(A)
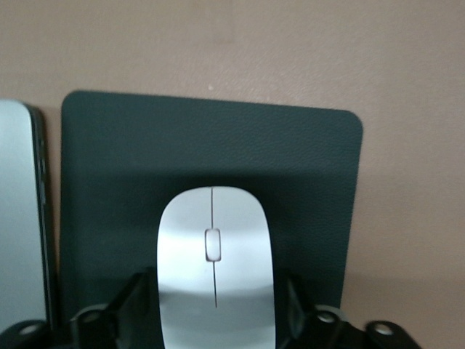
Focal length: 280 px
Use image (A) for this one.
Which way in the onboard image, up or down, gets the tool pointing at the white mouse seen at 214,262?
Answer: up
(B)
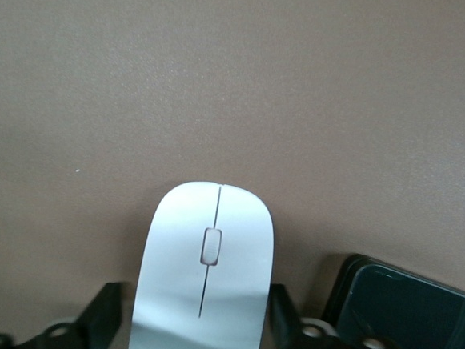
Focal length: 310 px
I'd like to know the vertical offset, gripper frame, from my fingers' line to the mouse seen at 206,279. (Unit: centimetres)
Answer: 2.0 centimeters up
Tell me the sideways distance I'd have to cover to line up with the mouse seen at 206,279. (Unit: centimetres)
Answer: 0.7 centimeters right
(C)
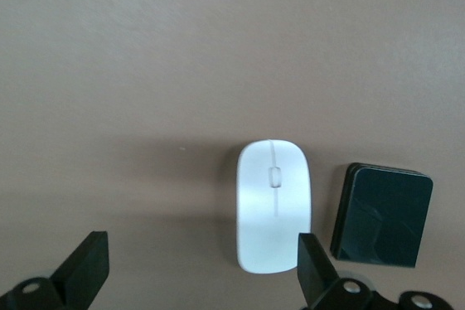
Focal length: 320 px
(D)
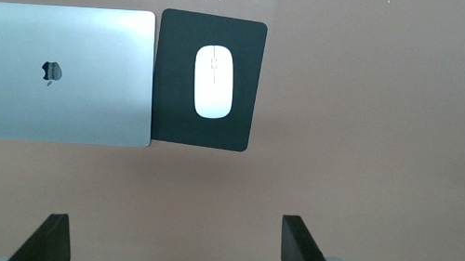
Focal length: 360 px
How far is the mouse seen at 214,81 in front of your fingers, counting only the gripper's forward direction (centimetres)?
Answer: about 40.2 centimeters
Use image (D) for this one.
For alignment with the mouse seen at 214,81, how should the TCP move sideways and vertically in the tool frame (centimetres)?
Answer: 3.3 centimeters right, 3.7 centimeters up
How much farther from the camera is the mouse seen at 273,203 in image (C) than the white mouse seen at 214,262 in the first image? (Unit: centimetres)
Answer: 12.2 centimeters
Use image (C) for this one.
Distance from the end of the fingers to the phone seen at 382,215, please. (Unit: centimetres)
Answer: about 18.6 centimeters
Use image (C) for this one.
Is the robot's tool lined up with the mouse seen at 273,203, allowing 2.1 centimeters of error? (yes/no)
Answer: no
